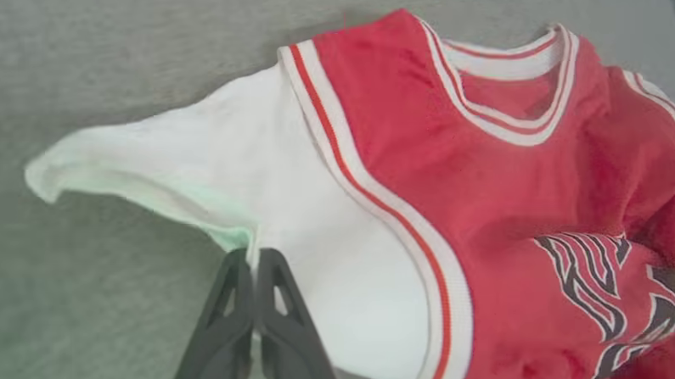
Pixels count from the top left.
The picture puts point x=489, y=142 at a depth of 26cm.
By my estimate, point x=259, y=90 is 18cm from the camera.
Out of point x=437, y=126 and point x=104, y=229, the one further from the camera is point x=437, y=126.
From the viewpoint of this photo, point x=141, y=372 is 14cm away.
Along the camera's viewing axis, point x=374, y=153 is 21cm out.
